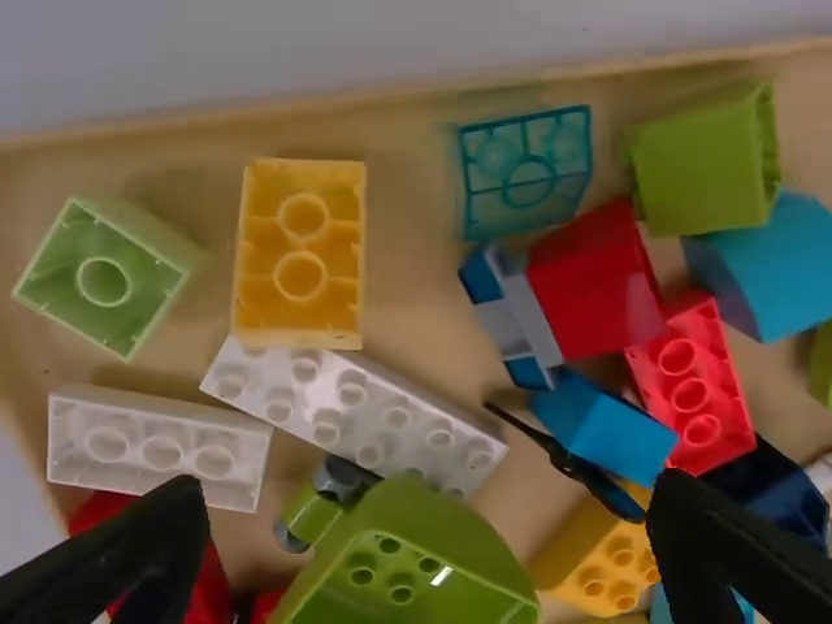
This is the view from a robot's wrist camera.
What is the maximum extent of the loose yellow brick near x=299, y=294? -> 50 mm
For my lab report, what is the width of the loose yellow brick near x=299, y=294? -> 31 mm
